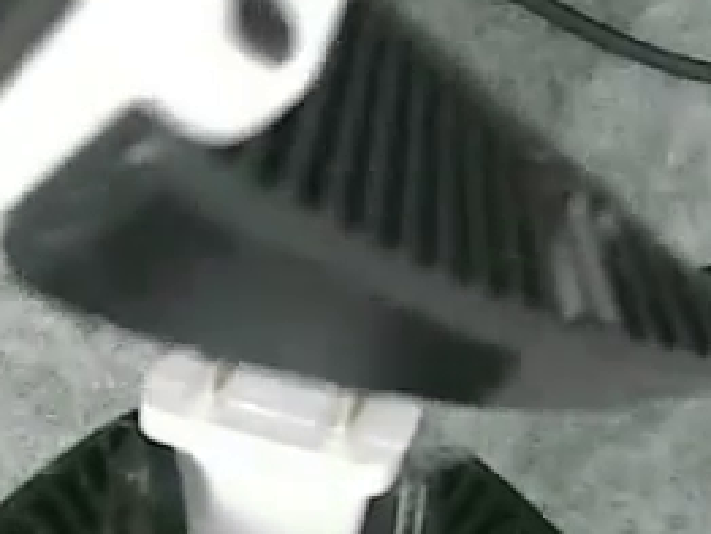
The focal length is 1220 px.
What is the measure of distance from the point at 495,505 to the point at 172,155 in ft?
0.212

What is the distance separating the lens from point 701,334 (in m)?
0.082

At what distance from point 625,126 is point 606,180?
10mm

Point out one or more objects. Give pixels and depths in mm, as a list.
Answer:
- white plug [267,435]: 117 mm

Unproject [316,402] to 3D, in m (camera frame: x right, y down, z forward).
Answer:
(-0.004, 0.013, 0.118)

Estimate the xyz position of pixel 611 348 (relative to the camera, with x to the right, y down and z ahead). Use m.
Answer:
(0.016, 0.005, 0.076)

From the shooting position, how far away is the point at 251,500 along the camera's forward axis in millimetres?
122

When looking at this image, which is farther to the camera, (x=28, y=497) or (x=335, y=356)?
(x=28, y=497)

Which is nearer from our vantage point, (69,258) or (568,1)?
(69,258)

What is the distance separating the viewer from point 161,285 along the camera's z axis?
2.77 inches

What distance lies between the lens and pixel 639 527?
0.242m

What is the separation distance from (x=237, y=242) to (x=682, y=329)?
32 mm

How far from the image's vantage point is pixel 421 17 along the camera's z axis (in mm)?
199

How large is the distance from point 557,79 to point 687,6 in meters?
0.024

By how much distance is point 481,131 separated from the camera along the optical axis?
0.076 meters

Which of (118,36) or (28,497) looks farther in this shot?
(28,497)

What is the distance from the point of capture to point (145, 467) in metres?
0.118

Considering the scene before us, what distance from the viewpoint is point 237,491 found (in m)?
0.122
